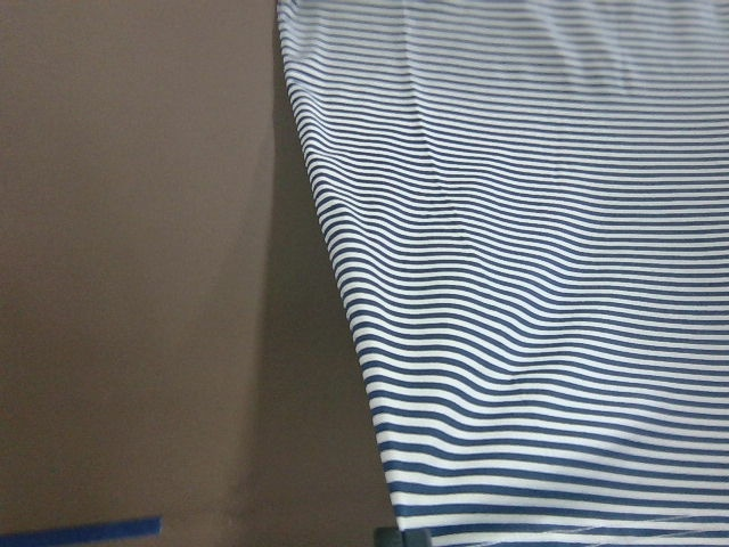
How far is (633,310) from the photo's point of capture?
299 millimetres

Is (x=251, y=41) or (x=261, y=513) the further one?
(x=251, y=41)

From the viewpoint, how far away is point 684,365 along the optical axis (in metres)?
0.277

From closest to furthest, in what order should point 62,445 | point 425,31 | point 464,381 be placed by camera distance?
1. point 464,381
2. point 62,445
3. point 425,31

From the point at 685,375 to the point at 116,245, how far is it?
0.315 meters

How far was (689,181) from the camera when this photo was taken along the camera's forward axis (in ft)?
1.148

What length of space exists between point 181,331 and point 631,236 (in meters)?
0.277

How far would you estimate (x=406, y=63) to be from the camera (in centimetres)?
35.1

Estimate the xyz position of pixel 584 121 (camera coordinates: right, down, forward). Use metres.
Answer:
(0.150, -0.106, 0.361)

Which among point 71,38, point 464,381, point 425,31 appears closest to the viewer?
point 464,381

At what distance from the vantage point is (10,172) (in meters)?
0.297

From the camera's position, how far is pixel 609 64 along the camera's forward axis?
0.365 meters

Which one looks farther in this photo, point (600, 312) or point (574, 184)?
point (574, 184)

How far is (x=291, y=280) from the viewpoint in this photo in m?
0.311

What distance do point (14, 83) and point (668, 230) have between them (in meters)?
0.402

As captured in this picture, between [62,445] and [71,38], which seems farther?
[71,38]

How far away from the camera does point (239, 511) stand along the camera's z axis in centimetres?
29.0

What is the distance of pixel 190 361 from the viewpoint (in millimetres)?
298

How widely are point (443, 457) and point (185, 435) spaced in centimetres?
15.7

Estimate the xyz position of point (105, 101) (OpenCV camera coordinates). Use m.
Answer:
(-0.152, -0.102, 0.310)

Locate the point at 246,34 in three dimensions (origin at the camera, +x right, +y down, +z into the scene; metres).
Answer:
(-0.073, -0.149, 0.327)

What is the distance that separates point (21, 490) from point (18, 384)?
0.181ft

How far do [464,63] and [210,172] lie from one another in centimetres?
18.3
